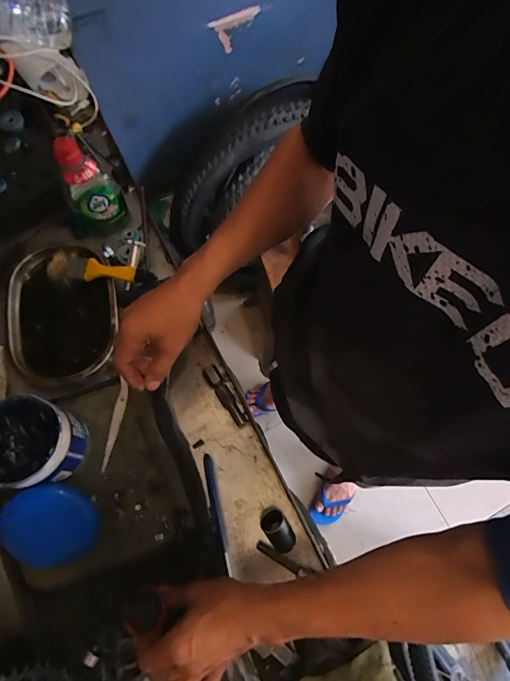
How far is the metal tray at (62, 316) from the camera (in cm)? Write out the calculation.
Opposite edges: (64, 245), (64, 386)
True size ≈ 21.1 cm
Apparent size = 386 - 245 = 141 px
Focal length ≈ 390 px
Depth = focal length * true size / apparent size = 390 * 21.1 / 141 = 58.4 cm
